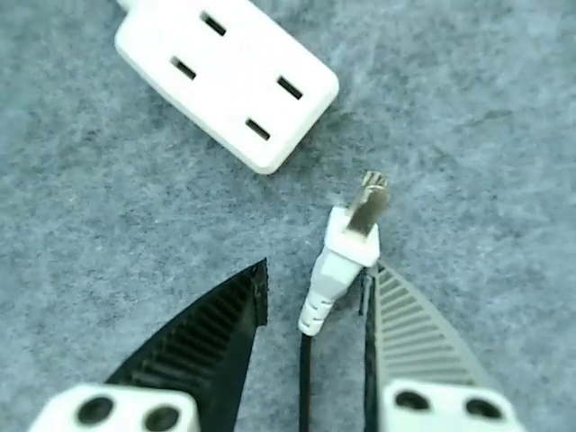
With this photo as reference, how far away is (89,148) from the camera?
12.0 centimetres

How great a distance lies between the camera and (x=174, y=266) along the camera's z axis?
13.1 centimetres

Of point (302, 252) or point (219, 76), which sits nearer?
point (219, 76)

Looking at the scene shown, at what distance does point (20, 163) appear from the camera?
122 mm

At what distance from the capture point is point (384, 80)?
0.370 feet

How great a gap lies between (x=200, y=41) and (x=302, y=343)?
97mm

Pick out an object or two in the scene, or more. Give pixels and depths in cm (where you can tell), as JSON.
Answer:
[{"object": "white two-prong plug", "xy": [346, 253]}, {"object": "white outlet block", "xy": [229, 76], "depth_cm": 9.3}]

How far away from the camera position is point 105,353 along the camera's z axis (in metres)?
0.141

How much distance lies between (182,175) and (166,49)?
0.127 feet

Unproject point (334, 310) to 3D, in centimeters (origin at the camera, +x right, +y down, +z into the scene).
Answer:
(1.5, 3.1, 13.4)

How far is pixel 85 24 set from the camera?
0.364 ft

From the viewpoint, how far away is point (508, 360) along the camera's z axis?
0.137 metres

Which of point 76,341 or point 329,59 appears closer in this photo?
point 329,59

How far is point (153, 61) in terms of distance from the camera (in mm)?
94

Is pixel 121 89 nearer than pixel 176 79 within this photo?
No

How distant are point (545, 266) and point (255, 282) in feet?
0.295

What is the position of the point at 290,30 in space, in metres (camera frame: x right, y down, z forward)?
(0.001, -0.050, 0.110)

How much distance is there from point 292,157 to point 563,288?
95mm
